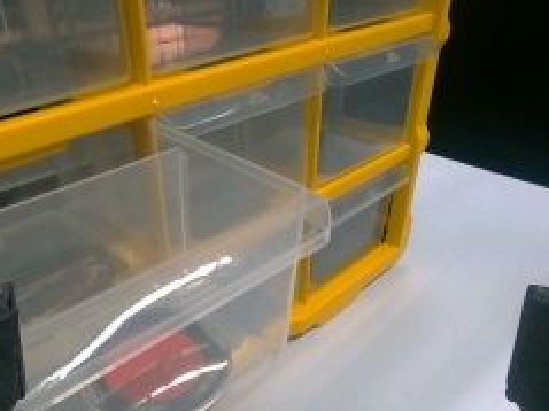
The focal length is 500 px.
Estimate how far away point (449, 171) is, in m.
0.63
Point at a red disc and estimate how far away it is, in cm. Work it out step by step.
Pixel: (155, 377)
Edges: (125, 396), (200, 351)
Apparent size = √((200 − 125)² + (396 − 351)²) = 87 px
Actual size ≈ 3.1 cm
Distance = focal length × actual size / apparent size = 500 × 3.1 / 87 = 17.8 cm
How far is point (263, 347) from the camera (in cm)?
20.1
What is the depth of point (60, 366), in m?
0.11
